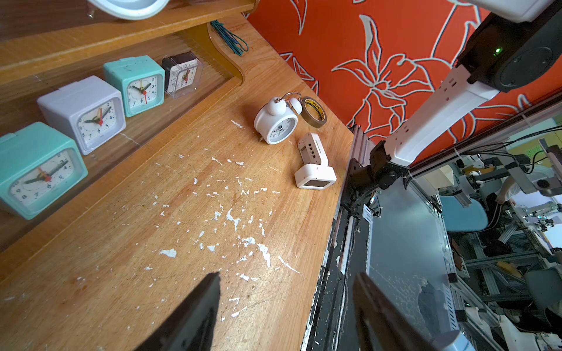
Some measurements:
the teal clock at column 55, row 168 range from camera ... 0.182m
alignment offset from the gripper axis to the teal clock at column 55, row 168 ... 0.211m to the left and 0.007m up
